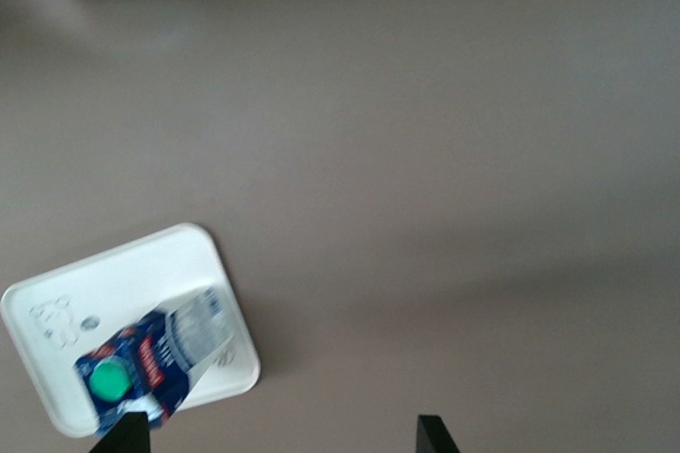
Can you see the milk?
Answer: Yes
